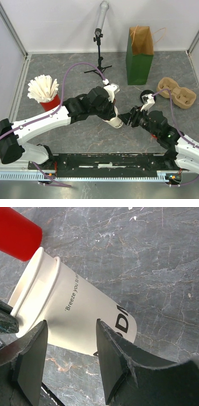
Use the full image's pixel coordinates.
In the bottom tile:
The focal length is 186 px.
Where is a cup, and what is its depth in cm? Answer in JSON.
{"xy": [77, 311], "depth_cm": 16.1}
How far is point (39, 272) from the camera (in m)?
0.142
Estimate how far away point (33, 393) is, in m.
0.094
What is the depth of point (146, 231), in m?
0.283
